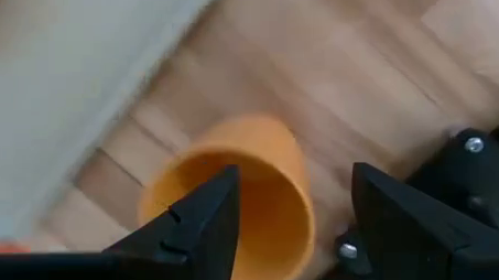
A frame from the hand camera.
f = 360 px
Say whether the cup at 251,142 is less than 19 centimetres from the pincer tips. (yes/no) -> yes
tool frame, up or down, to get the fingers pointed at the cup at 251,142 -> down
